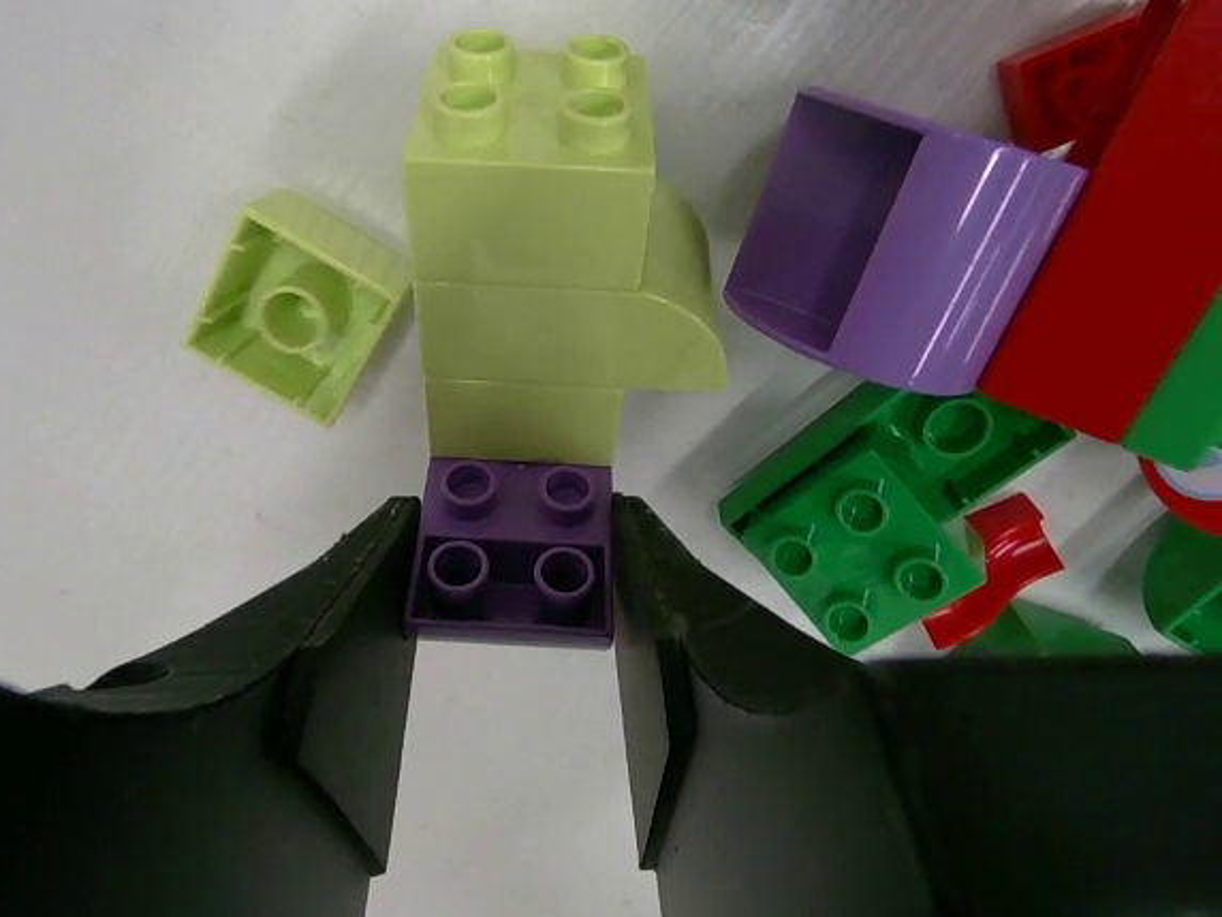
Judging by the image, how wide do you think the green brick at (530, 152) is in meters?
Approx. 0.033 meters
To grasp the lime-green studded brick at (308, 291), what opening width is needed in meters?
Approx. 0.031 meters
